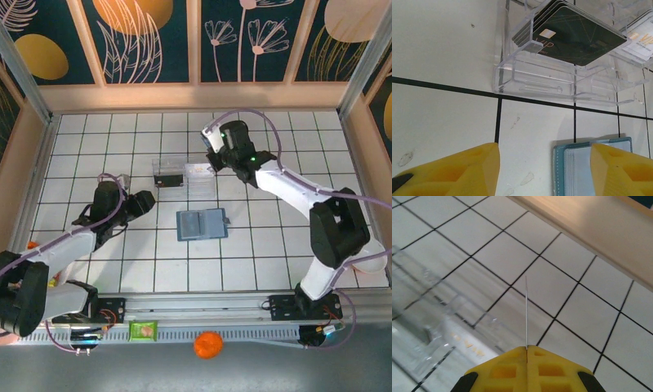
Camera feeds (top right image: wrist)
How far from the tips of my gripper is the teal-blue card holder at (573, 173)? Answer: Roughly 12.8 centimetres
